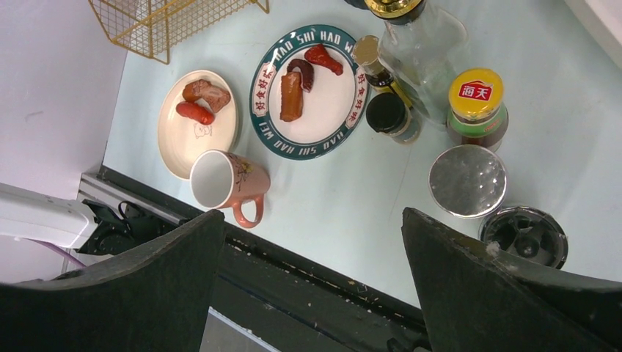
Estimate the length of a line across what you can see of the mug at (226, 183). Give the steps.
Physical size ≈ 11.8 cm
Opposite edges: (192, 165), (264, 203)
Size in pixels = √((264 − 192)² + (203 − 165)²) = 81 px
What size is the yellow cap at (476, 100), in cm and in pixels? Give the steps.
Physical size ≈ 3.4 cm
Opposite edges: (476, 68), (476, 119)
Size in pixels = 119 − 68 = 51 px
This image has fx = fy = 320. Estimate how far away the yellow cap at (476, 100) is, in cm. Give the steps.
Depth = focal length × physical size ÷ size in pixels = 320 × 3.4 ÷ 51 = 21.3 cm
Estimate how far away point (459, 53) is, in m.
0.22
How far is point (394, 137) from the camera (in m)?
0.36
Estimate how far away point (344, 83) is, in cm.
45.0
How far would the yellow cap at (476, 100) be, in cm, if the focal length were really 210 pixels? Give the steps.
Depth = focal length × physical size ÷ size in pixels = 210 × 3.4 ÷ 51 = 14.0 cm
